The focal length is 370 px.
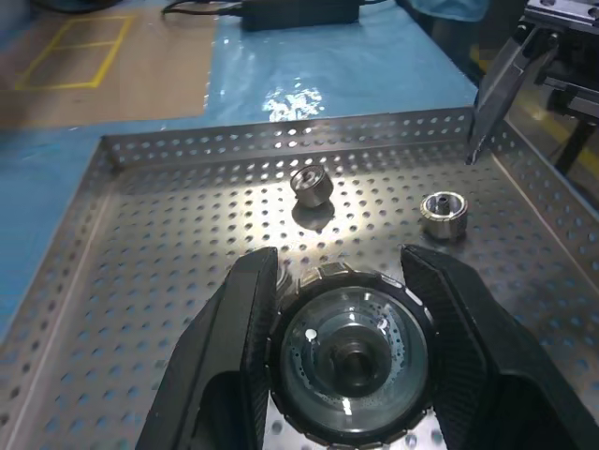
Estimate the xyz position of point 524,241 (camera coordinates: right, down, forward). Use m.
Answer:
(0.181, 0.011, 0.294)

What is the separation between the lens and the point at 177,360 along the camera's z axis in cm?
6.6

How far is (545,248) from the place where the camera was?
288 millimetres

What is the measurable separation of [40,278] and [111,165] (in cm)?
15.3

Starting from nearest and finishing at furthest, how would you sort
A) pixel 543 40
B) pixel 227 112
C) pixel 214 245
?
pixel 543 40 → pixel 214 245 → pixel 227 112

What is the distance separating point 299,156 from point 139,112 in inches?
8.70

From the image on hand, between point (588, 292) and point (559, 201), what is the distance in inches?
2.99

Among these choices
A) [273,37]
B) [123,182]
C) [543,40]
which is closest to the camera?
[543,40]

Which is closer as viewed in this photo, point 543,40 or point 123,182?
point 543,40

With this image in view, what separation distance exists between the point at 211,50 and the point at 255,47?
0.229 ft

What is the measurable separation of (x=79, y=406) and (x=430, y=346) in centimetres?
23.1

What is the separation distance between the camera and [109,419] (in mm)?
215

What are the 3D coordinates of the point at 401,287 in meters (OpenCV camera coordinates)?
(0.024, 0.014, 0.086)

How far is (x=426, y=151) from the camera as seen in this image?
0.379 m

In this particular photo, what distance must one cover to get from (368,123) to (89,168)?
270 millimetres

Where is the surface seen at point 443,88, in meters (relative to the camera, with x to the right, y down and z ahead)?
(0.181, -0.177, 0.462)

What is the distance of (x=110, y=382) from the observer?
229mm

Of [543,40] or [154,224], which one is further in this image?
[154,224]

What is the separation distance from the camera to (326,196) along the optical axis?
32.5 cm

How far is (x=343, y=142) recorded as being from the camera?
0.380m

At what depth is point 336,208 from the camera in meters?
0.329

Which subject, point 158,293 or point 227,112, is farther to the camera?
point 227,112

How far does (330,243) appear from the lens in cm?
30.2
